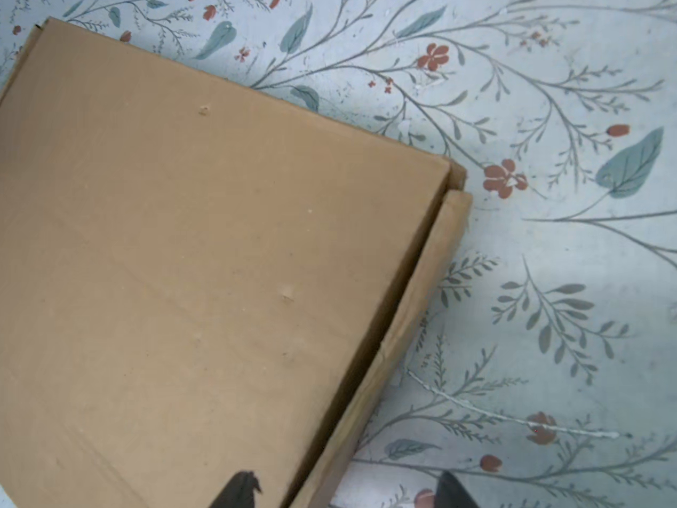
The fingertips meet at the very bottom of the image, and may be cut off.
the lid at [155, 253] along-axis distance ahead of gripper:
8.7 centimeters
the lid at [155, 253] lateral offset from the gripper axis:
8.1 centimeters left
